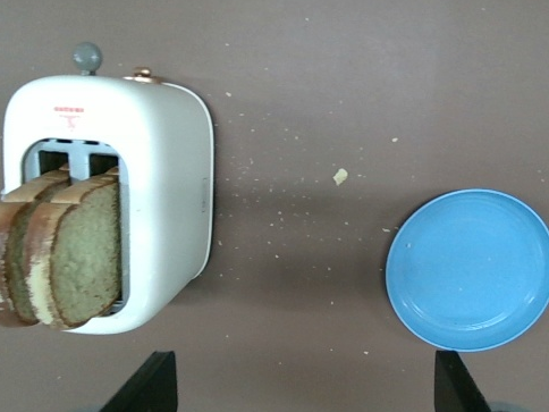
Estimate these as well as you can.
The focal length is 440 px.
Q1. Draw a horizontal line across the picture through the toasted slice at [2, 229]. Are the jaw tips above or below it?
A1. Below

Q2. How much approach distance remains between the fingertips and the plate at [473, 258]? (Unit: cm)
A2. 35.9 cm

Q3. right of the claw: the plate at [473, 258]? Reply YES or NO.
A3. YES

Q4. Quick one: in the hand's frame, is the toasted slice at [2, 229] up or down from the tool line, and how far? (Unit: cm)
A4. Up by 2.6 cm

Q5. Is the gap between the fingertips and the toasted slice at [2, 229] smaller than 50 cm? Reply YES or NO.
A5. YES

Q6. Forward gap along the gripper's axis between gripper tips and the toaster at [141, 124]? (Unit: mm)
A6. 196 mm

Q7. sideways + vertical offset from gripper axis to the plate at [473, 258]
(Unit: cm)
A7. Right by 17.5 cm; down by 4.6 cm

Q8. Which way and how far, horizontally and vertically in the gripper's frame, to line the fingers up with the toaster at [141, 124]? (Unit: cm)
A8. Left by 14.5 cm; up by 10.1 cm

